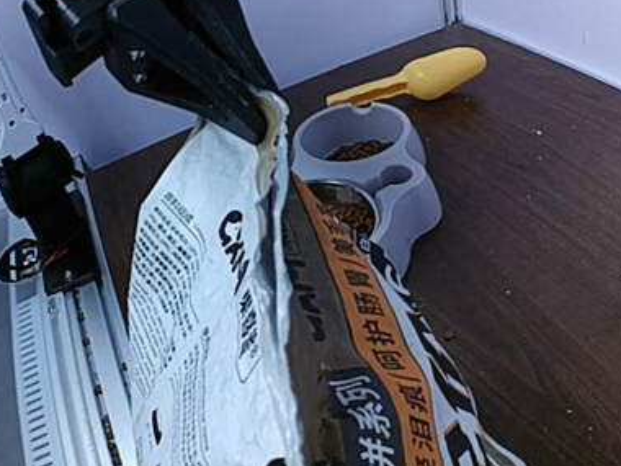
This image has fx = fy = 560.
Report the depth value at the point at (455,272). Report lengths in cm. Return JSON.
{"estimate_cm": 50.5}
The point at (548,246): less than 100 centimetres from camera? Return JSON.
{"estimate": true}
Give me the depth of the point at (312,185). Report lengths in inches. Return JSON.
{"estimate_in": 22.3}
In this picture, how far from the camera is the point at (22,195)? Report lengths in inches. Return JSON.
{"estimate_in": 21.6}
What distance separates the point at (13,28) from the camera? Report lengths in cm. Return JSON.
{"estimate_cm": 66.2}
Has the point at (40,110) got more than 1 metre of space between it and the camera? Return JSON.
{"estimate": false}
